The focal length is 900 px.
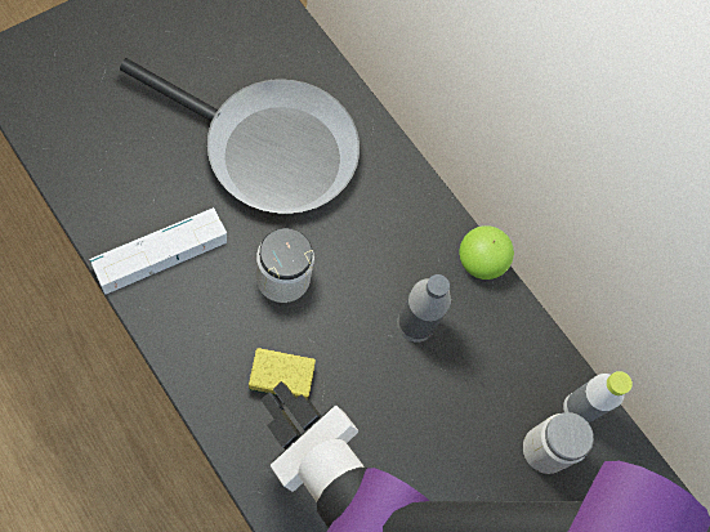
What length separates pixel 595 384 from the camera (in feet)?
4.058

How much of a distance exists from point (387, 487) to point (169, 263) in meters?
0.539

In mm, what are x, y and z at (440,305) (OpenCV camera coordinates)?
(116, 54, 1233)

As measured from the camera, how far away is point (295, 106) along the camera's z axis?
1472 millimetres

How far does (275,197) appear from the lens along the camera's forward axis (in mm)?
1411

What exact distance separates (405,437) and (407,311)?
0.602 feet

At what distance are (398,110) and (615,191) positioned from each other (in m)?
0.618

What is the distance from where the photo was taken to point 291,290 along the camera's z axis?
4.271 feet

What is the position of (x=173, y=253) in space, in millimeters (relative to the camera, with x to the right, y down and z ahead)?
(-270, -19, 1319)

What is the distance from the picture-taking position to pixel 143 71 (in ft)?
4.571

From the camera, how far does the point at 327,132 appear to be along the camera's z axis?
1466mm

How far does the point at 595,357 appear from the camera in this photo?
176.0 cm

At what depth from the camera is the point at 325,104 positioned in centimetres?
145.5

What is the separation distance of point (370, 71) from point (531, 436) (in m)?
0.951
